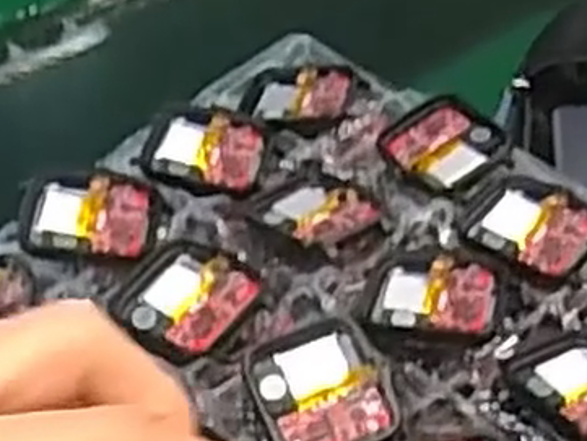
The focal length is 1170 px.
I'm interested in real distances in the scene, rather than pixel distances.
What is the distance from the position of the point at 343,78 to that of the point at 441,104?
4.3 cm

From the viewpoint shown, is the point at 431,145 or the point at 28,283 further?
the point at 431,145

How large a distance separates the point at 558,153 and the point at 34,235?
243 mm

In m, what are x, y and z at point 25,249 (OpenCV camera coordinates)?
(-0.086, 0.010, 0.390)

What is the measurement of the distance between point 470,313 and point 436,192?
63mm

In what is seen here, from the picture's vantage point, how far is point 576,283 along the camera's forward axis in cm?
36.3

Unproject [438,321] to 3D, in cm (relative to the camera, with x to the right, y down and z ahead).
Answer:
(4.3, 3.0, 35.0)

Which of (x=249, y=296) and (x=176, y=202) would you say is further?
(x=176, y=202)

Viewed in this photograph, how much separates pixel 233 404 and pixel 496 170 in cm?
12.5

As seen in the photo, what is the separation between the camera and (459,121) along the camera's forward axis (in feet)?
1.38

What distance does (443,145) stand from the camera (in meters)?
0.41

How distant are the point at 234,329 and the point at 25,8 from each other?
0.60 meters

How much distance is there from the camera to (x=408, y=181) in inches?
16.15

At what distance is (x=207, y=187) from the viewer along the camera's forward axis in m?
0.41

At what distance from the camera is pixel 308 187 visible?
1.359 ft

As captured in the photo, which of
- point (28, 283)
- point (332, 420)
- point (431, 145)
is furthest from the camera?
point (431, 145)

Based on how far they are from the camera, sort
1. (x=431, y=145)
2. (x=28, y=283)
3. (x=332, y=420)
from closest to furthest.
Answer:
(x=332, y=420) → (x=28, y=283) → (x=431, y=145)

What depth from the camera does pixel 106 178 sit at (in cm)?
40.9

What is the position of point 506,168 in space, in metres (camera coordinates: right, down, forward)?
(0.073, -0.018, 0.402)

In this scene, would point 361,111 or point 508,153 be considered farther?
point 361,111

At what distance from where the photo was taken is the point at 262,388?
0.34m

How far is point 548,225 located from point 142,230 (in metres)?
0.14

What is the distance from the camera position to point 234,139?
43.3 cm
